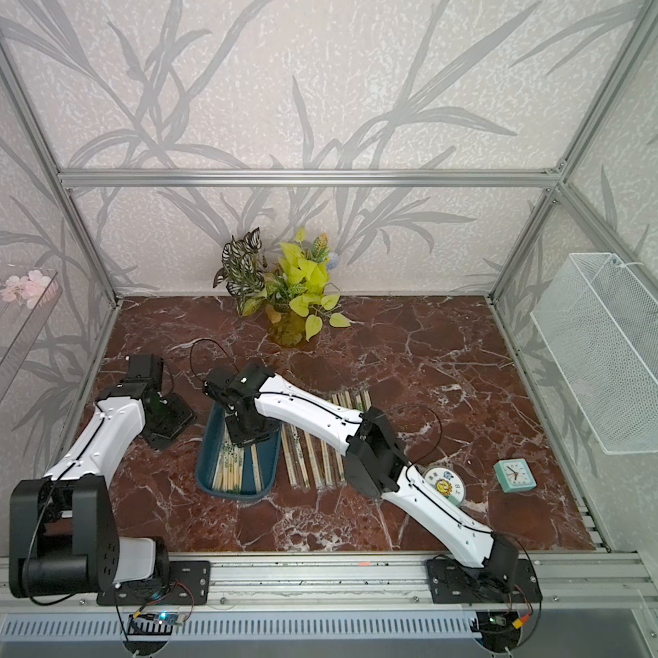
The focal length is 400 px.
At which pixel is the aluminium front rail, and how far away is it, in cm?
(389, 584), 76.1 cm
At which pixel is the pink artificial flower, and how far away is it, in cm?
(36, 290), 77.0 cm
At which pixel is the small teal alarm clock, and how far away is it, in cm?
(514, 475), 86.1 cm
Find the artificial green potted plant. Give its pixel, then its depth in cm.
(291, 293), 92.9 cm
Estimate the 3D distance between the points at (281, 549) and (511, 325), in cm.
91.3
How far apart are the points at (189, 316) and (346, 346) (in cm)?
46.2
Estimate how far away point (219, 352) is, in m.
1.097
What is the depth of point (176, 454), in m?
0.918
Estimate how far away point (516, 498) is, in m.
0.859
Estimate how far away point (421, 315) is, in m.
1.187
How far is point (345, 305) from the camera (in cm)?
121.2
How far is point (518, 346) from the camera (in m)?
1.169
